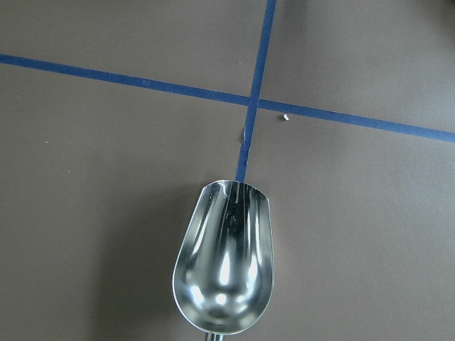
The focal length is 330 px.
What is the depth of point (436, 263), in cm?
35.9
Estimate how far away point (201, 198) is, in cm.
34.5
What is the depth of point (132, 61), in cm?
36.2
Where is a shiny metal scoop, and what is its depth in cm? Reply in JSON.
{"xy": [223, 270], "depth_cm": 33.3}
